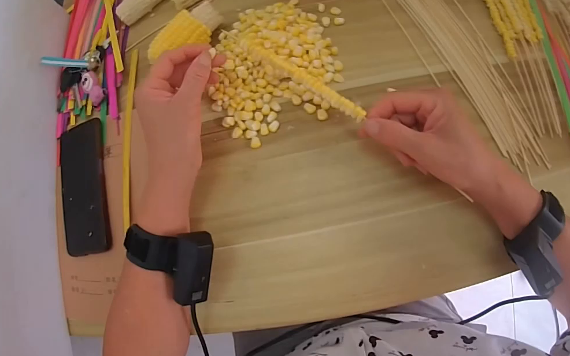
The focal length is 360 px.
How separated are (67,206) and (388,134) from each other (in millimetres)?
371

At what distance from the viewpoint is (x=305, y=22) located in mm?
371

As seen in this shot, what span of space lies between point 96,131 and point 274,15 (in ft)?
0.830

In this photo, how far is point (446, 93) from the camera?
27.3 centimetres

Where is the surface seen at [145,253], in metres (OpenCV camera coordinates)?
(-0.128, 0.069, 0.301)

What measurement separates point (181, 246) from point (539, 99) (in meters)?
0.414

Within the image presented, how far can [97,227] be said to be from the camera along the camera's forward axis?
0.360 meters

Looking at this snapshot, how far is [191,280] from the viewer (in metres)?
0.302

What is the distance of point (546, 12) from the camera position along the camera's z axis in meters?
0.339

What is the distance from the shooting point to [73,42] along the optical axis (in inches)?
16.10

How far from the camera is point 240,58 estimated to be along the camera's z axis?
0.377 m

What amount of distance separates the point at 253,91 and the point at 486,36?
0.286 metres

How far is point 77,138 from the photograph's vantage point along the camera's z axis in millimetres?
388

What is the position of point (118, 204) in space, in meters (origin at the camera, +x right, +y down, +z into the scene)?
(-0.187, 0.030, 0.367)

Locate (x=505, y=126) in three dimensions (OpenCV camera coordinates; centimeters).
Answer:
(24.0, -5.6, 32.9)

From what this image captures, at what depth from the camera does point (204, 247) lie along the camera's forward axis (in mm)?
298
